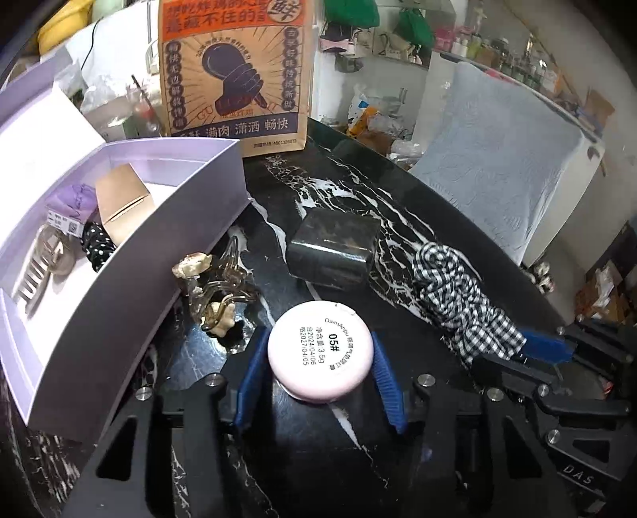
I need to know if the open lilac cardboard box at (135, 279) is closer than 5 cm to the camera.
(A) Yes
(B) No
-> B
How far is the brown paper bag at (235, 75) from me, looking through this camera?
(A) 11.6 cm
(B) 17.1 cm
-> B
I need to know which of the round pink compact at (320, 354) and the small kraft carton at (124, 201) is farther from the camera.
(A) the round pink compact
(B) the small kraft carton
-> B
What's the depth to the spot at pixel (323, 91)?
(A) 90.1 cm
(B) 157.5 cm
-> B
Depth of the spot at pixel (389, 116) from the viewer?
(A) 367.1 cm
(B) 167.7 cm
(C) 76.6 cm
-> B
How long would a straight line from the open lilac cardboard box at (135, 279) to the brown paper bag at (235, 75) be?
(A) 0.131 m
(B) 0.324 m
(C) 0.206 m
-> C
